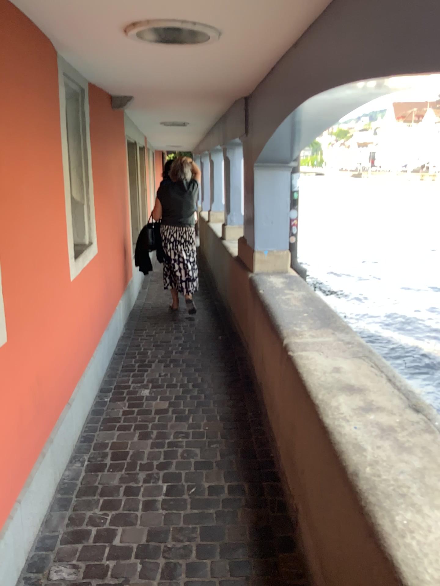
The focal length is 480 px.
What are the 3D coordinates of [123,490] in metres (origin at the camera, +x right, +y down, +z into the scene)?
(-0.45, 0.96, 2.25)

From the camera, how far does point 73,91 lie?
105 inches

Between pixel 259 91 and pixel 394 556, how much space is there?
2746 mm

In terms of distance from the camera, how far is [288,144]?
292 cm

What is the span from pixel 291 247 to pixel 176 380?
150cm

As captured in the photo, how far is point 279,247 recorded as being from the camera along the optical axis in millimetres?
3883

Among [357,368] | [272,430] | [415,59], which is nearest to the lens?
[415,59]

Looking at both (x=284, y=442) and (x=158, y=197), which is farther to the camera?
(x=158, y=197)

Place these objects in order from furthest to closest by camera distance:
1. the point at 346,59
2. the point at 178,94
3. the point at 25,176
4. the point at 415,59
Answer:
the point at 178,94 → the point at 25,176 → the point at 346,59 → the point at 415,59

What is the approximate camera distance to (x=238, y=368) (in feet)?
12.0

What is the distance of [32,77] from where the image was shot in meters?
1.86

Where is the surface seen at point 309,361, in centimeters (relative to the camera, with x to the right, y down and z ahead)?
(40, 33, 211)

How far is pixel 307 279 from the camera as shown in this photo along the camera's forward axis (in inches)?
142

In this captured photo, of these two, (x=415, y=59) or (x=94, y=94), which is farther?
(x=94, y=94)

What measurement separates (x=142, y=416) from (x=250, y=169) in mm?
1977

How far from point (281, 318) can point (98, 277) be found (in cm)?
146

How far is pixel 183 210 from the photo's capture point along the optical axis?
4.96 metres

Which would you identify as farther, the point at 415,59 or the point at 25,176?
the point at 25,176

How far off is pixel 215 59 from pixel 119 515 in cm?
223

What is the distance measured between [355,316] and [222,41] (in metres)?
1.59

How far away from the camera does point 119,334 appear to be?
433cm

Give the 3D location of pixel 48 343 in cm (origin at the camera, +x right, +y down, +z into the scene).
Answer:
(-77, 26, 215)

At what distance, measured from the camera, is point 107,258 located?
13.0ft
